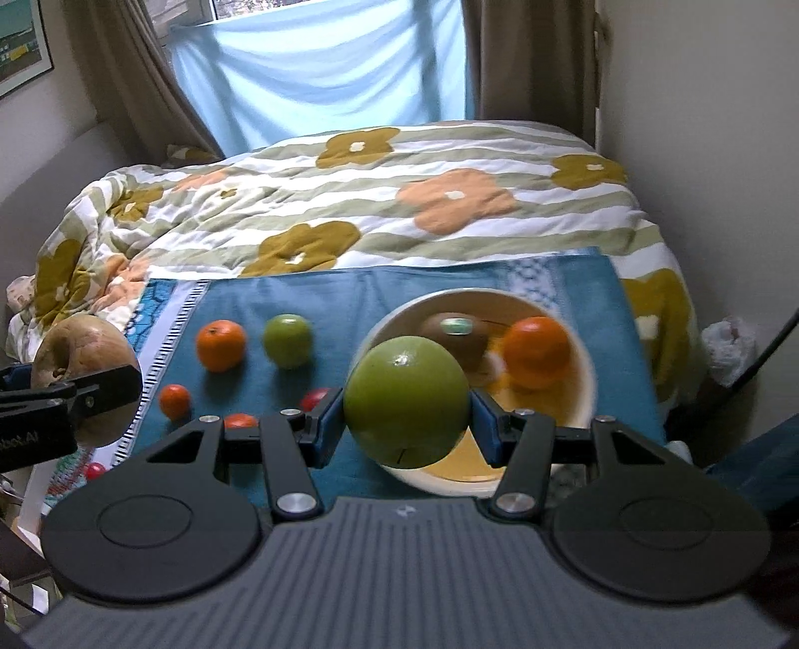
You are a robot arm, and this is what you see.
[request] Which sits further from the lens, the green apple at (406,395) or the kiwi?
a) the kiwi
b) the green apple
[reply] a)
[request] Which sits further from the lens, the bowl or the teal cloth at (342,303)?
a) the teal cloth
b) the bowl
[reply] a)
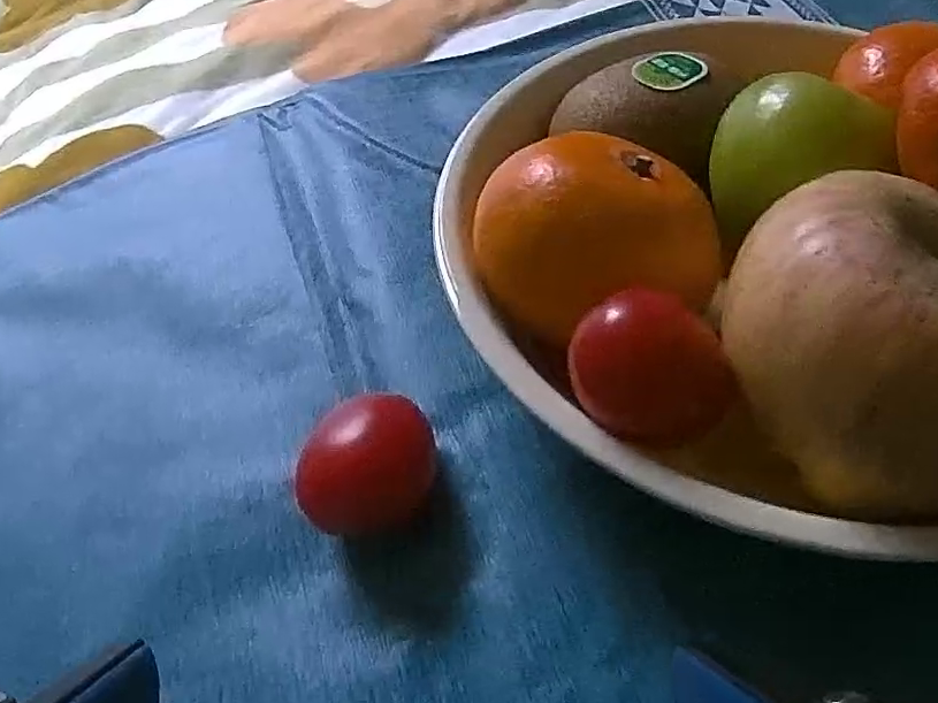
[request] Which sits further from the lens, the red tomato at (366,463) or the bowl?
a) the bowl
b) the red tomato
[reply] b)
